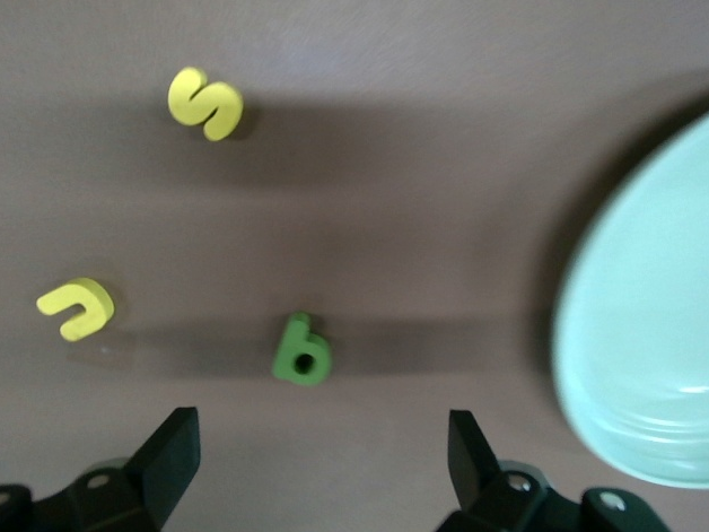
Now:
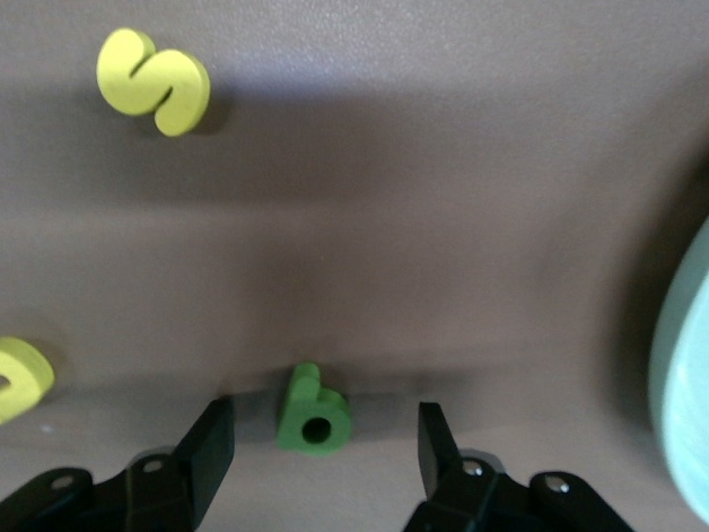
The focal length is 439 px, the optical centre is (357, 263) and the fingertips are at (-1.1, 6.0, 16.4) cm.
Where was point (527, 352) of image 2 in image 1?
[468, 318]
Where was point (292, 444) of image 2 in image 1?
[285, 374]
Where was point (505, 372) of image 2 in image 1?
[451, 332]
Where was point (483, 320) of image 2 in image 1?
[435, 290]
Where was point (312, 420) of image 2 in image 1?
[301, 356]
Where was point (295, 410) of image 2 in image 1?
[288, 347]
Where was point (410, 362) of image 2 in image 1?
[379, 318]
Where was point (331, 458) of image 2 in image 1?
[315, 388]
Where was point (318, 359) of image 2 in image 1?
[310, 310]
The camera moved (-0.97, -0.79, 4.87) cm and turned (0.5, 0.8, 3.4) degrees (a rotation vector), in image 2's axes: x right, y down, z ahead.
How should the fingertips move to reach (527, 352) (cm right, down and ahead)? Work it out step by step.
In image 1: (468, 318)
Lens distortion: small
Corrected for the turn = (468, 318) rotated by (-0.5, -0.8, -3.4) degrees = (465, 315)
Parallax in x = 465 - 527 = -62 px
Pixels from centre = 465 - 357 = 108 px
Depth = (focal length · move right - pixels from centre · move ahead) / parallax = (439 · (-0.97) - 108 · 4.87) / (-62) = (-425.83 - 525.96) / (-62) = -951.79 / (-62) = 15.4 cm
Right of the camera = (x - centre x) · depth / focal length = (527 - 357) · 15.4 / 439 = 6.0 cm
Down from the camera = (y - centre y) · depth / focal length = (352 - 263) · 15.4 / 439 = 3.1 cm
From the fingertips = (right, down, depth) - fingertips = (6.0, 3.1, 15.4) - (-1.1, 6.0, 16.4) = (7.1, -2.9, -1.0) cm
If I closed now, would that point be between the fingertips? no
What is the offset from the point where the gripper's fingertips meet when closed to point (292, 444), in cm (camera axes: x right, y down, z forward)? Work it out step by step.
In image 1: (285, 374)
Lens distortion: small
Corrected for the turn = (285, 374) rotated by (-0.5, -0.8, -3.4) degrees = (285, 383)
Parallax in y = 383 - 444 = -61 px
Pixels from centre = 383 - 263 = 120 px
Depth = (focal length · move down - pixels from centre · move ahead) / parallax = (439 · (-0.79) - 120 · 4.87) / (-61) = (-346.81 - 584.4) / (-61) = -931.21 / (-61) = 15.3 cm
Right of the camera = (x - centre x) · depth / focal length = (292 - 357) · 15.3 / 439 = -2.3 cm
Down from the camera = (y - centre y) · depth / focal length = (444 - 263) · 15.3 / 439 = 6.3 cm
From the fingertips = (right, down, depth) - fingertips = (-2.3, 6.3, 15.3) - (-1.1, 6.0, 16.4) = (-1.2, 0.3, -1.1) cm
If I closed now, would that point be between the fingertips? yes
